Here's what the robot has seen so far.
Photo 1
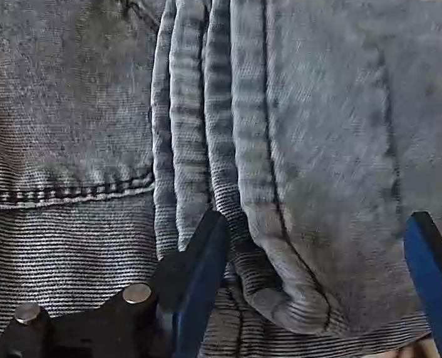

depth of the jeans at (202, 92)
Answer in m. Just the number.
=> 0.154
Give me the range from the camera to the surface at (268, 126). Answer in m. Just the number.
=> 0.151
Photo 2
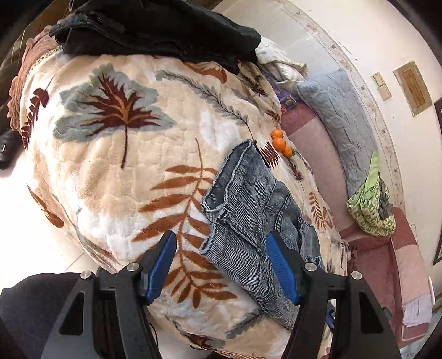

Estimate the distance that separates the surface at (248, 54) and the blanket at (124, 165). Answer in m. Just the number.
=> 0.723
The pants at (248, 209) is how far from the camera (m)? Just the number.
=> 0.181
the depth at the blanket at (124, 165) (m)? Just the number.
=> 0.136
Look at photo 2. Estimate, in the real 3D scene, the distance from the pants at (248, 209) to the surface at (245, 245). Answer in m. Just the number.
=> 0.043
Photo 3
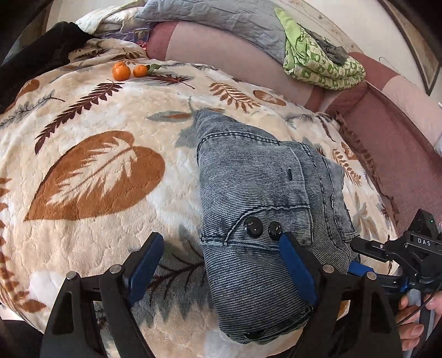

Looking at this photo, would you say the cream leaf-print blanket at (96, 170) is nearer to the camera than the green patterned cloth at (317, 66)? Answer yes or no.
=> yes
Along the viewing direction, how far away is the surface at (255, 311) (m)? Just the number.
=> 0.077
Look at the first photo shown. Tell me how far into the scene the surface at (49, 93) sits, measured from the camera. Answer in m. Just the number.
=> 0.140
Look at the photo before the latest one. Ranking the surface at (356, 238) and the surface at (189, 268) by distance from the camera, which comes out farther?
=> surface at (356, 238)
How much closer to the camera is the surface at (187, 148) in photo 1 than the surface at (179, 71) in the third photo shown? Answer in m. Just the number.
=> 0.231
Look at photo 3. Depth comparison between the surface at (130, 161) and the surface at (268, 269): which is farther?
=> surface at (130, 161)
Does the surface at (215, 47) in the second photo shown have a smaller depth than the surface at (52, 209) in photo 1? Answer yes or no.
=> no
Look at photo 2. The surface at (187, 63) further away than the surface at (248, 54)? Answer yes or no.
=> no
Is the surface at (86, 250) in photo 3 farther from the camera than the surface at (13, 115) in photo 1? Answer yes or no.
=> no
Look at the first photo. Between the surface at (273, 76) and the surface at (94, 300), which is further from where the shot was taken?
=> surface at (273, 76)
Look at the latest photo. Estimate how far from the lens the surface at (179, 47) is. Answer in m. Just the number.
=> 0.434
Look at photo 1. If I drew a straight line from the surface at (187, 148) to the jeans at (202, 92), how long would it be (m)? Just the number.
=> 0.025
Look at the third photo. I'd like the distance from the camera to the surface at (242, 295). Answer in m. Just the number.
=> 0.084
